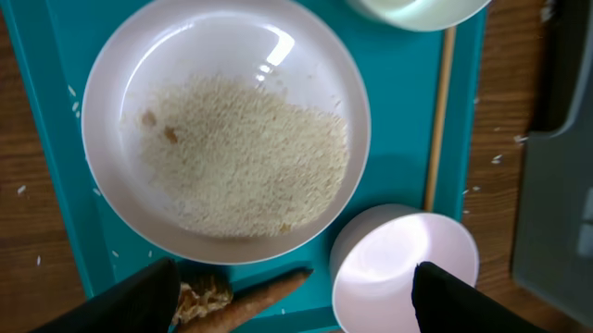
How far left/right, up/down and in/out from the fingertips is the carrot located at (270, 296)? Left: 0.8 inches, then down: 5.1 inches, then forward: 4.0 inches.
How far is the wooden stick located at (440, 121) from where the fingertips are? Approx. 7.9 inches.
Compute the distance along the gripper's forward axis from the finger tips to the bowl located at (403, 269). Approx. 5.2 inches.
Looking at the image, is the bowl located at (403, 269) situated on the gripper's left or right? Right.
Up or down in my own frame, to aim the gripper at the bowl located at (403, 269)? Down.
